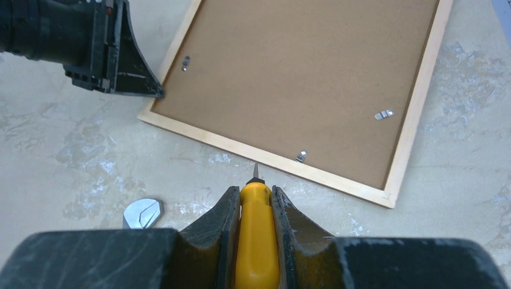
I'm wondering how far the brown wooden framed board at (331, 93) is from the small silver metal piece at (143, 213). 27.7 centimetres
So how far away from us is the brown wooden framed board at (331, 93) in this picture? 32.4 centimetres
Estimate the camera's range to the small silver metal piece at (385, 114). 30.8 centimetres
